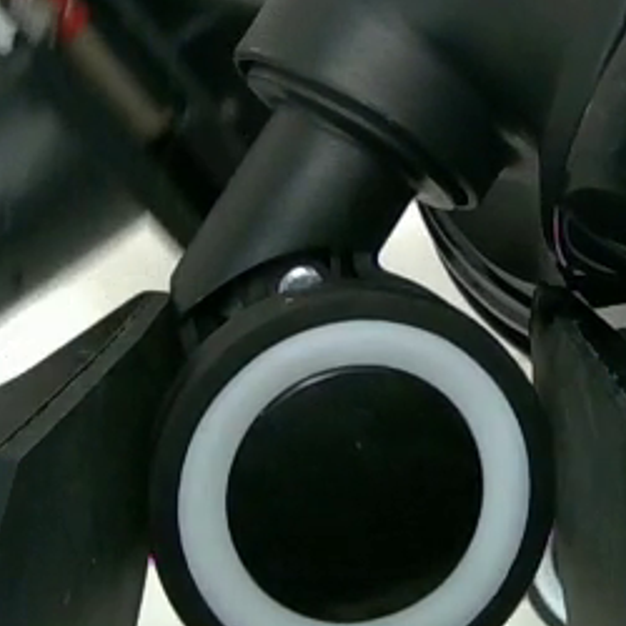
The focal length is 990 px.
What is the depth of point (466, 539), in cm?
11.5
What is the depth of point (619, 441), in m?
0.092
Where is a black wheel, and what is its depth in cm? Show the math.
Pixel: (344, 507)
Opposite edges: (151, 490), (552, 490)
Size in the image = 552 - 151 = 401 px
True size ~ 4.7 cm
Distance = focal length * true size / size in the image = 990 * 4.7 / 401 = 11.6 cm
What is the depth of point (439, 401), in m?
0.116
